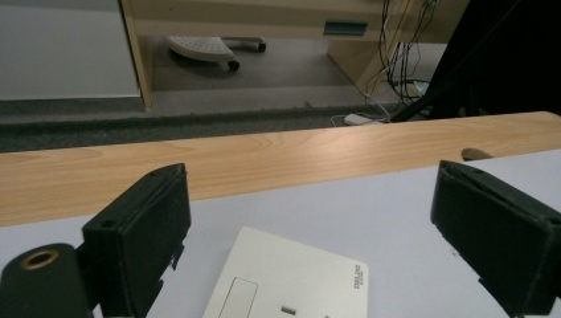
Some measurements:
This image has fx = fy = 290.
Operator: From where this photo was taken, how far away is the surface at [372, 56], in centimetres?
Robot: 157.4
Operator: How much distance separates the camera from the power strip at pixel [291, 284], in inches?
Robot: 6.4
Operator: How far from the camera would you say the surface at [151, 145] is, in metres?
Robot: 0.290
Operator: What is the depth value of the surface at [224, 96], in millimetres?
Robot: 1486
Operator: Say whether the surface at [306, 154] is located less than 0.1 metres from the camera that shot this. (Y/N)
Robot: N
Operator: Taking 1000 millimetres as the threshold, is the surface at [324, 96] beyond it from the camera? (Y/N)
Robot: Y
